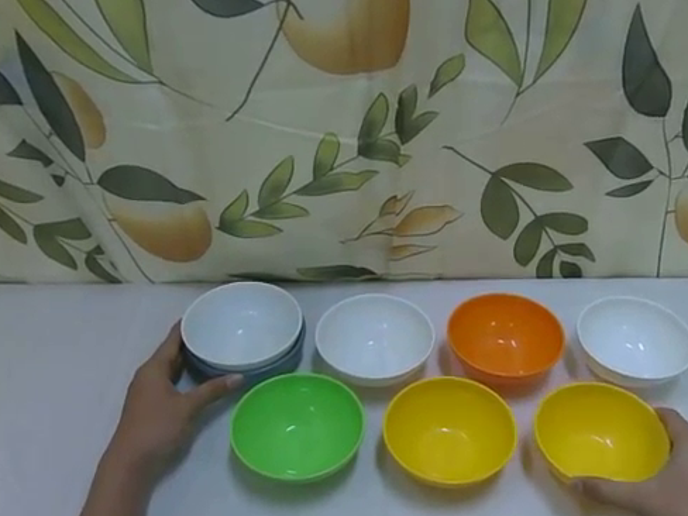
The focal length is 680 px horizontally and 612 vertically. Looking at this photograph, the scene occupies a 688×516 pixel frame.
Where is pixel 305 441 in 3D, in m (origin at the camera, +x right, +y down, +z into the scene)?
(-0.033, 0.178, 0.579)

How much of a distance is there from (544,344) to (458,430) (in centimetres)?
15.9

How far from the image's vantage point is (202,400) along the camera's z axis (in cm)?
59.6

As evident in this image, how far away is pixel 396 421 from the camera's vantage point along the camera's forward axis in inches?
22.27

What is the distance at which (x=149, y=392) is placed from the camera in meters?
0.581

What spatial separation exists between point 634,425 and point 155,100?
50.4 centimetres

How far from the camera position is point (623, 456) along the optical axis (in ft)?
1.827

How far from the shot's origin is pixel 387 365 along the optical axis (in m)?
0.634

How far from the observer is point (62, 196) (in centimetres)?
68.2

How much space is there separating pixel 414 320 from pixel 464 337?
0.177 ft

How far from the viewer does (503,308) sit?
0.659 meters

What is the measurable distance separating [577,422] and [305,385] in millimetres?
244

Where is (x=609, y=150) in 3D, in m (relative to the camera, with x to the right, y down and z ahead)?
(0.249, -0.112, 0.624)

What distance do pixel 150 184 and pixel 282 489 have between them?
327 mm

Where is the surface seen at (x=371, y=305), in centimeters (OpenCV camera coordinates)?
(2.9, 5.5, 67.7)

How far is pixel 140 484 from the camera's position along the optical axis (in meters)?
0.544

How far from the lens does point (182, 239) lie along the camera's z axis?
2.255 ft

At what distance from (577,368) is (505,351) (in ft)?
0.240
